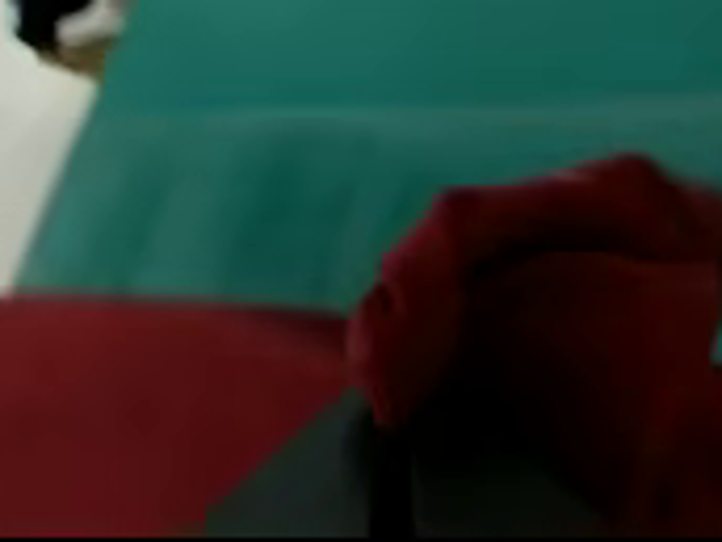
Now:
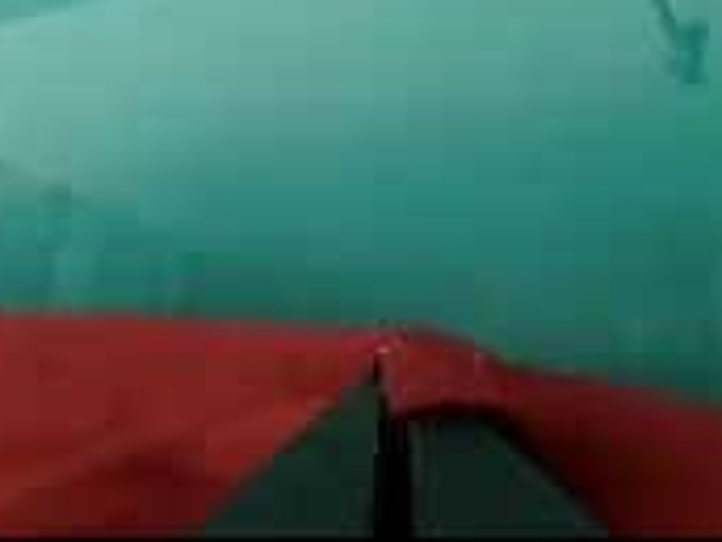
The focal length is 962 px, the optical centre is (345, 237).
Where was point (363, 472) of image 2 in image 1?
on the gripper
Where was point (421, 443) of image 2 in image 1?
on the gripper
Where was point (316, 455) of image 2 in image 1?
on the gripper
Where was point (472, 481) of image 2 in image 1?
on the gripper
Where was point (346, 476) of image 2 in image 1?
on the gripper
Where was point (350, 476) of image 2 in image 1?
on the gripper
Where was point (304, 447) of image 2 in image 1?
on the gripper
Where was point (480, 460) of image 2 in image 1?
on the gripper
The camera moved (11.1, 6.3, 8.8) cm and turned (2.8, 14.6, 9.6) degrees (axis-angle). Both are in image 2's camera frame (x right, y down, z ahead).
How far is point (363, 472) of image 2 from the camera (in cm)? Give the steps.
Match in image 1: it moves with the camera, so can't triangulate
Depth by eye ≈ 14.7 cm
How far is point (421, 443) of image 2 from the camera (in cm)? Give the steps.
Match in image 1: it moves with the camera, so can't triangulate
Depth by eye ≈ 15.8 cm
